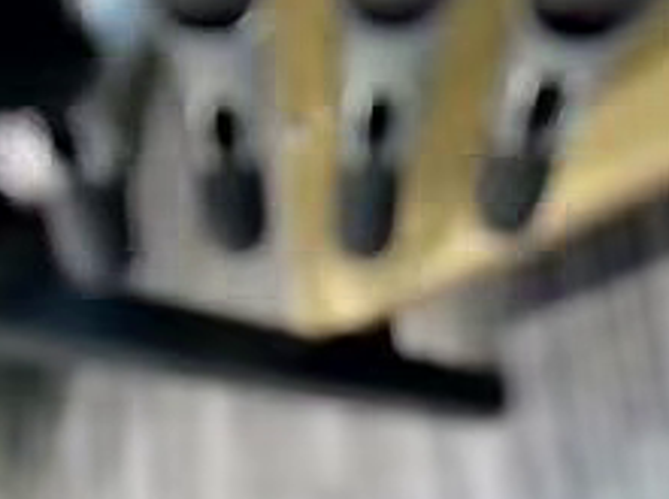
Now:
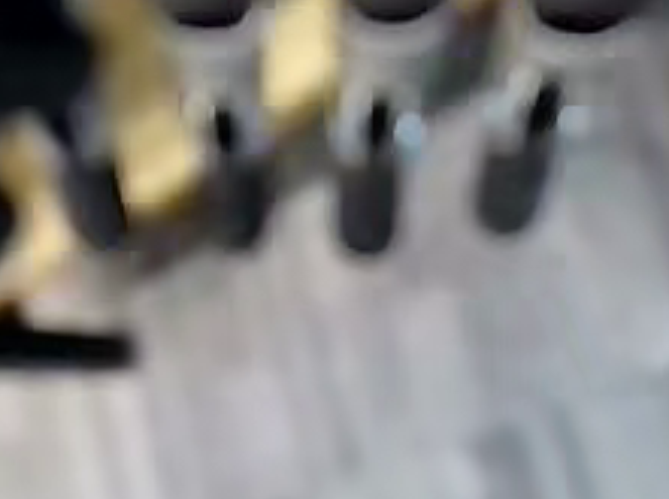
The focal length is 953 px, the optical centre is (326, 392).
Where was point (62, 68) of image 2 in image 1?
on the gripper
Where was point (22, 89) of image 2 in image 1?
on the gripper
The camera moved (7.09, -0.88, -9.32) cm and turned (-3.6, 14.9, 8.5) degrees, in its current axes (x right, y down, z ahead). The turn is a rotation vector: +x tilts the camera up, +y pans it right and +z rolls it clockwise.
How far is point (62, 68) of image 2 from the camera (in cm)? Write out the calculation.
Same point in image 1: it moves with the camera, so can't triangulate
Depth by eye ≈ 7.2 cm
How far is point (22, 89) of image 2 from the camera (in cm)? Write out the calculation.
Same point in image 1: it moves with the camera, so can't triangulate
Depth by eye ≈ 7.1 cm
